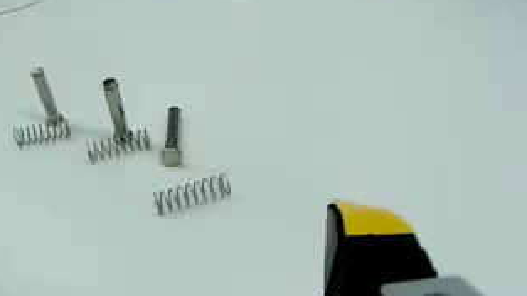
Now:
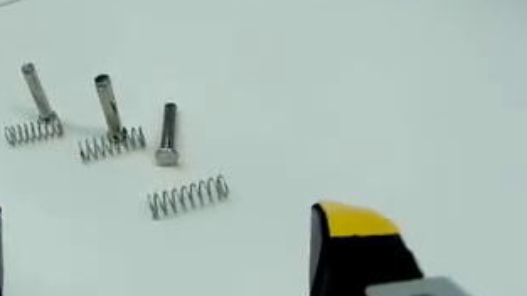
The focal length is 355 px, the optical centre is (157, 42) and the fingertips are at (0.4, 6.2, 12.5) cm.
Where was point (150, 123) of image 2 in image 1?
[155, 125]
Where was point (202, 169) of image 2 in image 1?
[205, 168]
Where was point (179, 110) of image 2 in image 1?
[183, 114]
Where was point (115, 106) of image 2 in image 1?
[121, 109]
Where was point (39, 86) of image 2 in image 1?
[48, 90]
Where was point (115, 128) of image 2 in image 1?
[121, 130]
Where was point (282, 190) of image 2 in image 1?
[283, 188]
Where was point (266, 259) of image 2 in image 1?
[269, 254]
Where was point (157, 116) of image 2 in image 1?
[162, 119]
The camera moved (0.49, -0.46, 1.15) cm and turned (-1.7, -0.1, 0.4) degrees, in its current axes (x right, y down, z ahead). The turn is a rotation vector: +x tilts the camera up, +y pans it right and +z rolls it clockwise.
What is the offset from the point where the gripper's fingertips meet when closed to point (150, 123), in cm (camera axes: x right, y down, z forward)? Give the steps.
Match in image 1: (155, 125)
Lens distortion: small
With the camera's turn undone = (155, 125) rotated by (1.7, 0.1, -0.4) degrees = (156, 114)
Shift in y = 114 - 123 = -9 px, too small to triangulate
Estimated depth: about 28.9 cm
Right of the camera = (x - centre x) * depth / focal length = (150 - 157) * 28.9 / 355 = -0.6 cm
Down from the camera = (y - centre y) * depth / focal length = (123 - 42) * 28.9 / 355 = 6.6 cm
Offset = (right, down, depth) - fingertips = (-0.6, 6.6, 28.9) - (0.4, 6.2, 12.5) = (-1.0, 0.4, 16.4) cm
Between the fingers? no
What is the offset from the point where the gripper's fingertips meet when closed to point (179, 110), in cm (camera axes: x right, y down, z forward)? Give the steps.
Match in image 1: (183, 114)
Lens distortion: small
With the camera's turn undone = (183, 114) rotated by (1.7, 0.1, -0.4) degrees = (184, 103)
Shift in y = 103 - 110 = -7 px, too small to triangulate
Estimated depth: about 29.8 cm
Right of the camera = (x - centre x) * depth / focal length = (179 - 157) * 29.8 / 355 = 1.8 cm
Down from the camera = (y - centre y) * depth / focal length = (110 - 42) * 29.8 / 355 = 5.7 cm
Offset = (right, down, depth) - fingertips = (1.8, 5.7, 29.8) - (0.4, 6.2, 12.5) = (1.4, -0.5, 17.3) cm
Between the fingers? no
